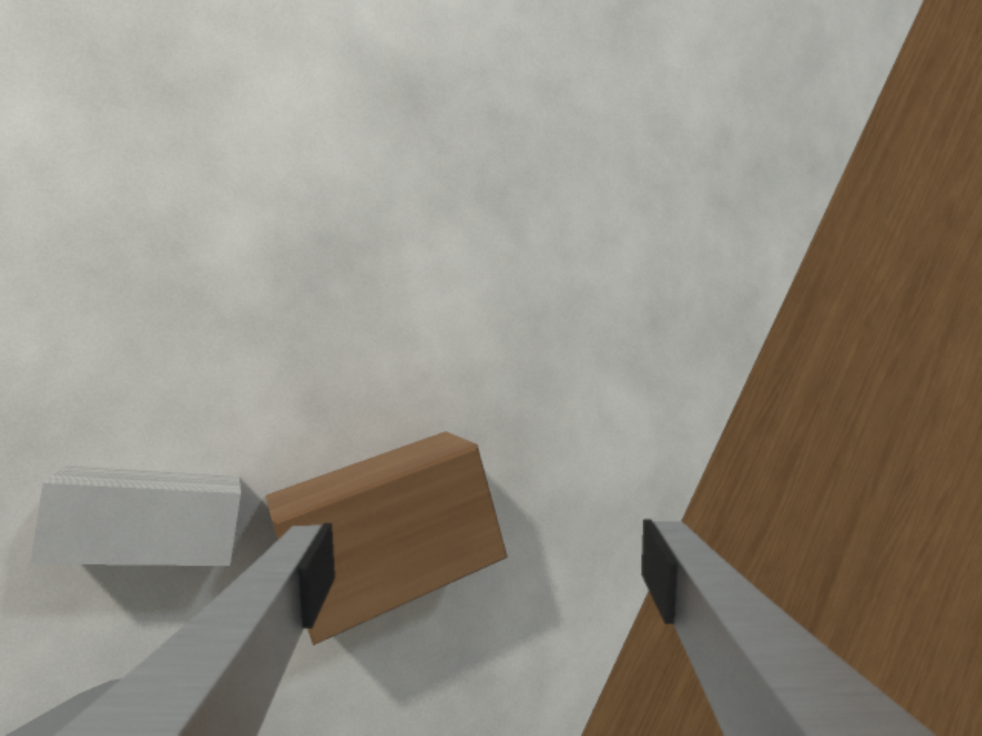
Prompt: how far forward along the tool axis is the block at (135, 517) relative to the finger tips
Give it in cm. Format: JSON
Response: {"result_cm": 6.5}

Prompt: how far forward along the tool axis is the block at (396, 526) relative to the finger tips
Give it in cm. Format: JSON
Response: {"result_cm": 8.6}

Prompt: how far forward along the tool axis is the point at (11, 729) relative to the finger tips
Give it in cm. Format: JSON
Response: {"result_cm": 6.5}

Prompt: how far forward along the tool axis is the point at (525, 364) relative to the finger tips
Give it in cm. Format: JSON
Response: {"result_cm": 15.8}

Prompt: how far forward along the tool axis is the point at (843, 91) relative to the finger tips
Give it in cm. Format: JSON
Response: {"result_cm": 25.7}

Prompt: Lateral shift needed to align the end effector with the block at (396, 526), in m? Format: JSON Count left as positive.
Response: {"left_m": 0.033}

